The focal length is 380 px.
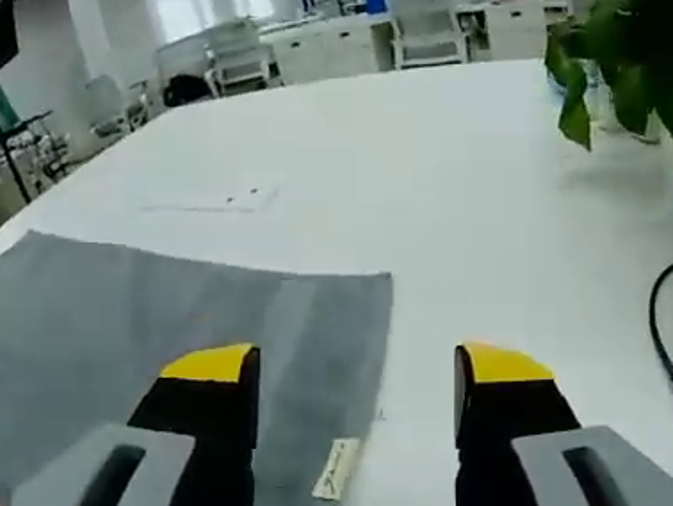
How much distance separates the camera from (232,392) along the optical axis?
0.272 ft

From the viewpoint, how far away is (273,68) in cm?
269.9

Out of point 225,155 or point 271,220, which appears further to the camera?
point 225,155

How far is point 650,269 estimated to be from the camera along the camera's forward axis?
22.6cm

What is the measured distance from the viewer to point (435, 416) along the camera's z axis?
0.206 metres

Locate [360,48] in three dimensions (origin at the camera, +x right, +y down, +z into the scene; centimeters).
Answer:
(16.4, -139.4, 232.8)

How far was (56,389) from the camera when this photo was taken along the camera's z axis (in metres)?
0.261

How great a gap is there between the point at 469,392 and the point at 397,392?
15.1cm

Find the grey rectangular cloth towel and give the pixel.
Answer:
(139, 326)

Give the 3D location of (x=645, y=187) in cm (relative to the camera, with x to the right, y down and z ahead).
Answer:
(32.4, -5.0, 29.6)

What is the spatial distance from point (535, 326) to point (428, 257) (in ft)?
0.369

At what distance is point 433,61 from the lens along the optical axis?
7.288 feet

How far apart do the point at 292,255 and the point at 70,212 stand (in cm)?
53.4

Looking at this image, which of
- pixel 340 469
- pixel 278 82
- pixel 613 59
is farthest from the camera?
pixel 278 82

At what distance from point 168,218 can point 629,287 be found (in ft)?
1.718

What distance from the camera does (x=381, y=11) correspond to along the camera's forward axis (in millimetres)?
2797

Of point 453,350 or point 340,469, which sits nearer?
point 340,469

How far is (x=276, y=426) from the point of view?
22.1cm
